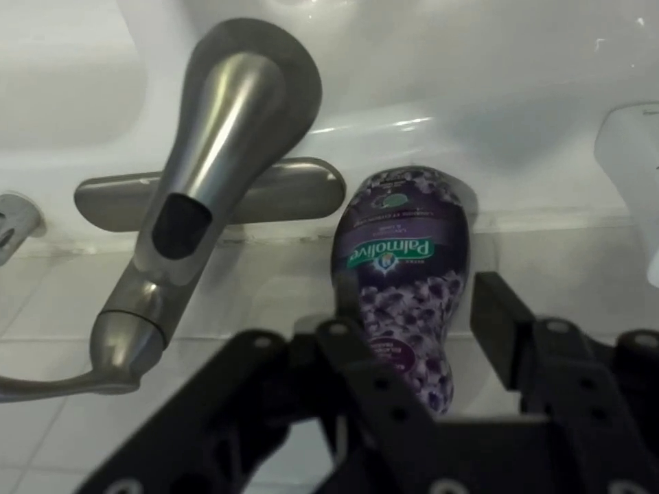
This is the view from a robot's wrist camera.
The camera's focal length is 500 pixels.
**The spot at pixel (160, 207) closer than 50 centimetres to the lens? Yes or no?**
yes

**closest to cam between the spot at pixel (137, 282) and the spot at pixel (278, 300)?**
the spot at pixel (137, 282)

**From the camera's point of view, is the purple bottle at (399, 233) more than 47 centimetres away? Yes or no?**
no

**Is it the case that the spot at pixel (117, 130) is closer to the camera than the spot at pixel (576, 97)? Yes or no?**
no

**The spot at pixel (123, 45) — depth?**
58.0 centimetres

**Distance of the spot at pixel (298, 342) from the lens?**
12.9 centimetres

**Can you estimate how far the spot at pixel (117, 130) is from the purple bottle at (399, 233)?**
28.0 centimetres

